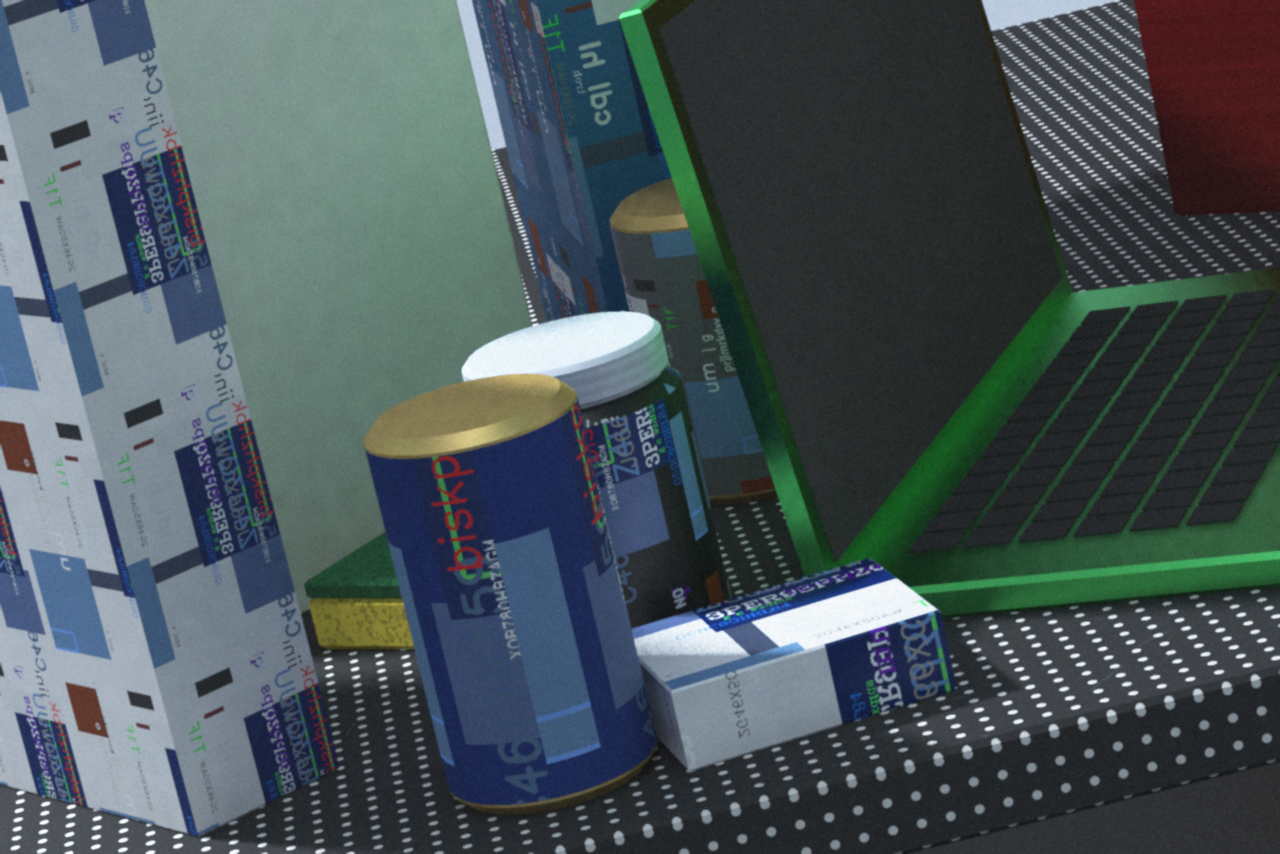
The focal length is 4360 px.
Prompt: So how far away from us is the spot at 460,441 in this picture in m? Use a full sentence.
Response: The camera's distance to the spot at 460,441 comes out to 1.29 m.

Prompt: Let me know the depth of the box at 790,662. Report lengths in m. Use a full sentence.
Response: Along the camera's viewing axis, the box at 790,662 is 1.33 m out.

Prompt: Check if the spot at 590,307 is closer to camera than the can at 512,593. Yes or no?
Response: No

Prompt: How far does the camera sit from the laptop at 952,320 in m? Use a full sentence.
Response: Along the camera's viewing axis, the laptop at 952,320 is 1.58 m out.

Prompt: If I'm looking through this camera, how far away is the spot at 333,106 in m? Use a full sentence.
Response: From the lens, the spot at 333,106 is about 1.55 m away.

Prompt: Let me know the depth of the spot at 1130,15. Report lengths in m. Use a full sentence.
Response: The z-distance from the camera to the spot at 1130,15 is 2.25 m.

